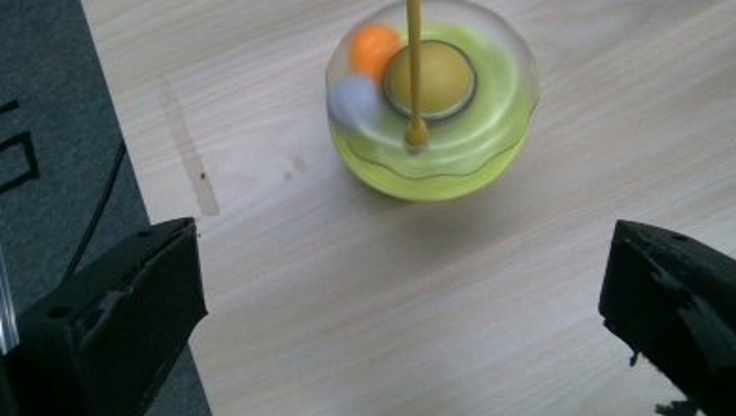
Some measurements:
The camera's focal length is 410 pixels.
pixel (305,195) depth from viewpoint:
21.4 cm
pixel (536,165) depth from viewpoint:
21.2 cm
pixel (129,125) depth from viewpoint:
22.8 cm
